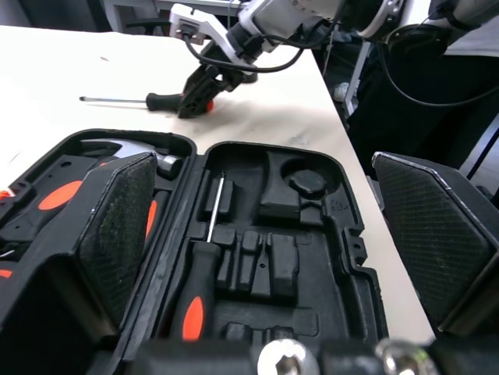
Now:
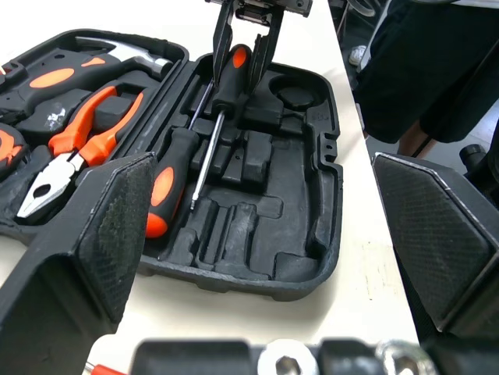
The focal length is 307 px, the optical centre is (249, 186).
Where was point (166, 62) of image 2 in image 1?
[175, 159]
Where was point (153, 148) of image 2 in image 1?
[175, 272]
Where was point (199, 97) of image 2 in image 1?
[212, 196]
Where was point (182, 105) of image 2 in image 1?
[197, 211]
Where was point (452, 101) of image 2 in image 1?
[443, 138]
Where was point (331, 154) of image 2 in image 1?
[361, 255]
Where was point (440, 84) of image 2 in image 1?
[430, 125]
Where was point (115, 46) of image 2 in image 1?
[120, 145]
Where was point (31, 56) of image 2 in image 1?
[38, 170]
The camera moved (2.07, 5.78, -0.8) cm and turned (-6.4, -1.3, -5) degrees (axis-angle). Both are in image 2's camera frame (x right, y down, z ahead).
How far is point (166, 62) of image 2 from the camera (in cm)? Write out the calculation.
Same point in image 1: (175, 159)
Lens distortion: small
Without the rotation = (175, 159) rotated by (6.4, 1.3, 5) degrees = (185, 118)
Parallax in y = 118 - 62 = 56 px
Pixels from centre = 118 - 186 = -68 px
Depth = (focal length * move down - pixels from centre * move ahead) / parallax = (307 * 5.78 - (-68) * (-0.8)) / 56 = (1774.46 - 54.4) / 56 = 1720.06 / 56 = 30.7 cm
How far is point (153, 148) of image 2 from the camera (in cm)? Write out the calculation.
Same point in image 1: (175, 272)
Lens distortion: small
Without the rotation = (175, 272) rotated by (6.4, 1.3, 5) degrees = (178, 229)
Parallax in y = 229 - 148 = 81 px
Pixels from centre = 229 - 186 = 43 px
Depth = (focal length * move down - pixels from centre * move ahead) / parallax = (307 * 5.78 - 43 * (-0.8)) / 81 = (1774.46 - (-34.4)) / 81 = 1808.86 / 81 = 22.3 cm
